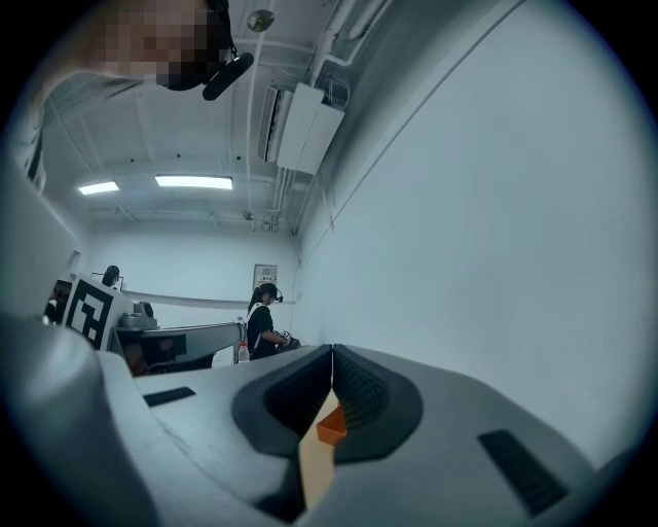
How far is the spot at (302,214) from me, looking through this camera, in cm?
Looks like 302.6 cm.
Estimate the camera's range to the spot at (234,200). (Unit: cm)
It's 271.1 cm away.
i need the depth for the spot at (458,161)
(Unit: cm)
The spot at (458,161) sits about 48.6 cm away.
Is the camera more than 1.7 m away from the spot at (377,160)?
Nope.
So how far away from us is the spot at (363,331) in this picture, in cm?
The camera is 108.5 cm from the spot at (363,331).
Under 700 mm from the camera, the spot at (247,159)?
Nope.
